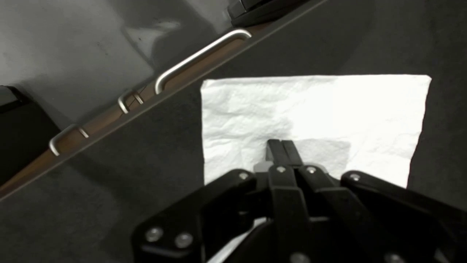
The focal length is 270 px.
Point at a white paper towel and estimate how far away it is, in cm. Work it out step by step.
Pixel: (358, 106)
Edge pixels: (201, 131), (421, 131)
Size in the image = 421 - 201 = 220 px
True size: about 14.8 cm
Depth = focal length * true size / size in the image = 270 * 14.8 / 220 = 18.2 cm
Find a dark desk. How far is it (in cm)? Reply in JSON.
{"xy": [153, 146], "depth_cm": 15.8}
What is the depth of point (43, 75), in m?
0.898
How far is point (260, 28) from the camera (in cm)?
57.9
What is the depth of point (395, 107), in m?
0.175
